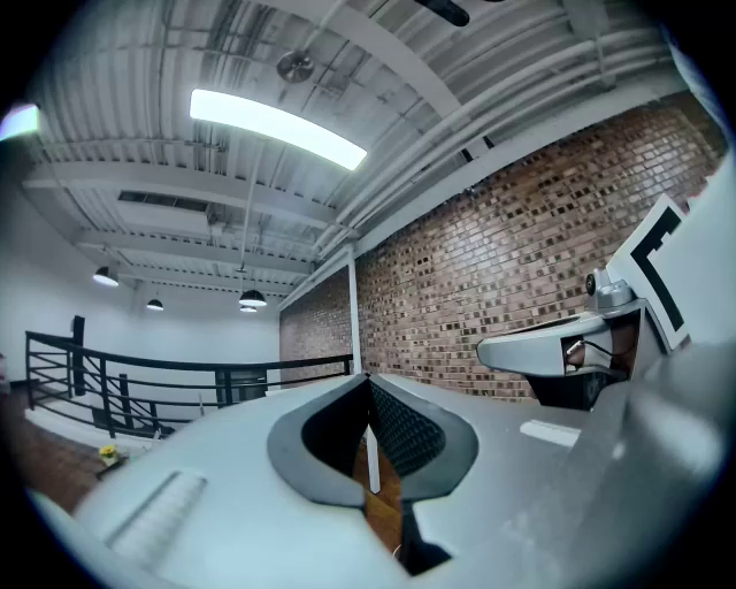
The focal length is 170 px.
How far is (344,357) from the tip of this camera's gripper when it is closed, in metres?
2.258

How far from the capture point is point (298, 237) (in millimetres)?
2808

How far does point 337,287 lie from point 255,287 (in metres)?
3.316

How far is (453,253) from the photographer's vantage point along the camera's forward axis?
1430 millimetres

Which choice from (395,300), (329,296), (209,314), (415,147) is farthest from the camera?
(209,314)

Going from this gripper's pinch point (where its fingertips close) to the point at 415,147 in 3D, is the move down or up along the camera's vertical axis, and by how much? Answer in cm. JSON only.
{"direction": "up", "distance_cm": 126.0}

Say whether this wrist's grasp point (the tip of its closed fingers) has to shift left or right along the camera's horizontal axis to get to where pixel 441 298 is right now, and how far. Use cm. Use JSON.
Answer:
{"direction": "right", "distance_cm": 64.1}

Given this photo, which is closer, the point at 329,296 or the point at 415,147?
the point at 415,147

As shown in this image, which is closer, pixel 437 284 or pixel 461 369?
pixel 461 369

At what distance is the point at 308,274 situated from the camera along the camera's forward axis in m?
3.924

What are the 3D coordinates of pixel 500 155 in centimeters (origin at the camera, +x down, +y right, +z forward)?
(-118.7, 113.9, 104.5)

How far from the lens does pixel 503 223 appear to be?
1.103 metres

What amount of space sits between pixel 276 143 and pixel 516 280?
2409 millimetres

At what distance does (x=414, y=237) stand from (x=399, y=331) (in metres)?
1.030

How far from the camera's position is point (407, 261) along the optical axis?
183.3 centimetres

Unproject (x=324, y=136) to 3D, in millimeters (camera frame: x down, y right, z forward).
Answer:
(-1018, -283, 882)

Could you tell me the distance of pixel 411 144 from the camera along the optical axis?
1419 millimetres

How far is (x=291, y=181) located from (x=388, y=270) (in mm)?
1606

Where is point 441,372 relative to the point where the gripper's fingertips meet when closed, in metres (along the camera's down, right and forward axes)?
(0.646, 0.633, 1.288)

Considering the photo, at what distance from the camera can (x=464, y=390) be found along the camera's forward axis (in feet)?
3.969

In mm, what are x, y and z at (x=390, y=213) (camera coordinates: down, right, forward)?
(-1050, 286, 2154)

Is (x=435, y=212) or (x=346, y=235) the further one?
(x=346, y=235)

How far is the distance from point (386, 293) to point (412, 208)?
1.027m

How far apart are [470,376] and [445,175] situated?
6.468ft

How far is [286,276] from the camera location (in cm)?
476.2

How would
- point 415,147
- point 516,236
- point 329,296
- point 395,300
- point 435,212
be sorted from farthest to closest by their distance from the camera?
point 329,296 > point 395,300 > point 435,212 > point 415,147 > point 516,236

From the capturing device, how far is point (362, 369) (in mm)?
2225
